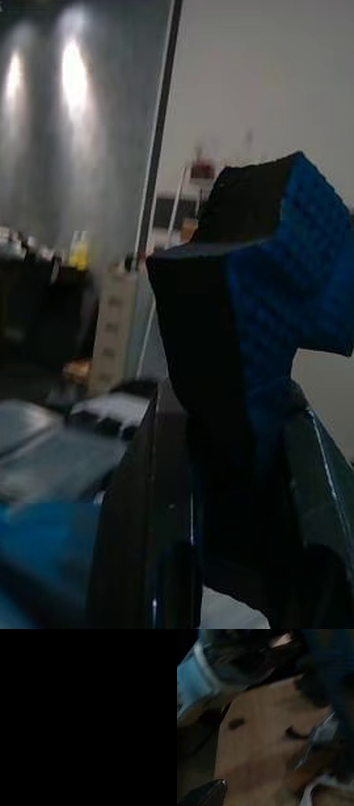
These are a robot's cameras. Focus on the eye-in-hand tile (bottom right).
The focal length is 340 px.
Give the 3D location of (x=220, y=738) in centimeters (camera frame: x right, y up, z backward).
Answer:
(-7.5, -3.6, -58.6)

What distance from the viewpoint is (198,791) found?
101 millimetres

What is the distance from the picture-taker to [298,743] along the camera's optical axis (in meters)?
0.476

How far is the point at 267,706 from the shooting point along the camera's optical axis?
0.640m

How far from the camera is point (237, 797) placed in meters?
0.413

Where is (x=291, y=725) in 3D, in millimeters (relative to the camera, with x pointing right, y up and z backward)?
(41, -12, -535)

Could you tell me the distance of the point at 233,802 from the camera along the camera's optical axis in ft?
1.331

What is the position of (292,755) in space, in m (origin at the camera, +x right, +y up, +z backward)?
(0.036, -0.051, -0.452)

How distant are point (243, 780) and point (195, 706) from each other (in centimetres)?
15.9

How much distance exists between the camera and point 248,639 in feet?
0.815

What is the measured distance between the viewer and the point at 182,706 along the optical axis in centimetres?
31.7

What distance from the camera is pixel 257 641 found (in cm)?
24.9

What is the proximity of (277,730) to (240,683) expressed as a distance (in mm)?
243

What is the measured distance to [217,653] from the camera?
10.80 inches
